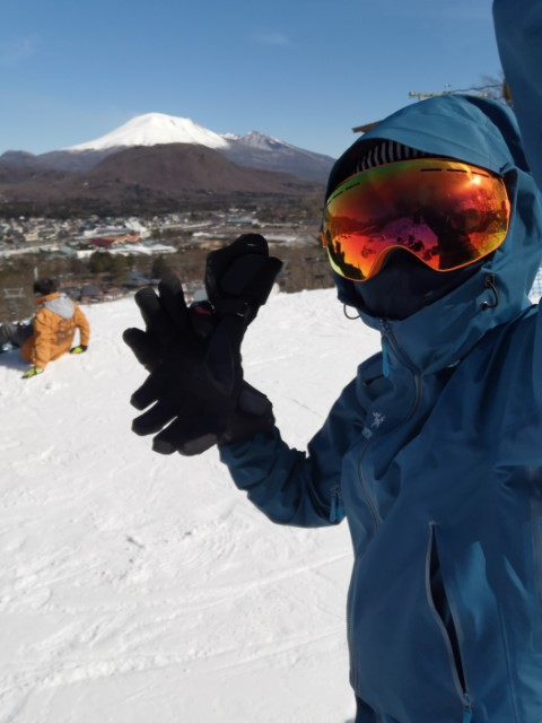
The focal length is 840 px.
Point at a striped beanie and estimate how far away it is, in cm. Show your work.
Location: (369, 158)
Edge pixels: (330, 173), (433, 154)
Size in the image = sqrt((433 - 330)^2 + (173 - 154)^2) = 105 px
Real size: about 9.9 cm
Depth = focal length * real size / size in the image = 840 * 9.9 / 105 = 79.2 cm
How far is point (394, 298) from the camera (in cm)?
77.7
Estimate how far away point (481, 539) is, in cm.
70.7
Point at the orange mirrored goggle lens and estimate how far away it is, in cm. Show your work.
Location: (414, 215)
Edge pixels: (322, 231), (509, 203)
Size in the image = sqrt((509 - 322)^2 + (231 - 203)^2) = 189 px
Real size: about 17.1 cm
Depth = focal length * real size / size in the image = 840 * 17.1 / 189 = 76.0 cm
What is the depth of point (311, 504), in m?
1.014
